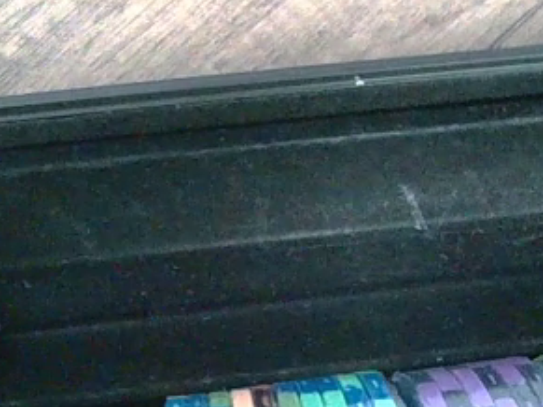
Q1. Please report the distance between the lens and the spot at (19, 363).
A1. The camera is 131 millimetres from the spot at (19, 363).

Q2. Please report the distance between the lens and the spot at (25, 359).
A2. The camera is 132 millimetres from the spot at (25, 359).

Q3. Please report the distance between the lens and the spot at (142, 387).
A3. The camera is 125 millimetres from the spot at (142, 387).

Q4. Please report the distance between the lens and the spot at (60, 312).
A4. The camera is 142 millimetres from the spot at (60, 312).

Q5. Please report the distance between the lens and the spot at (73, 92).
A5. The camera is 129 millimetres from the spot at (73, 92).

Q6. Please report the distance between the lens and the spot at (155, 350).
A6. The camera is 134 millimetres from the spot at (155, 350).

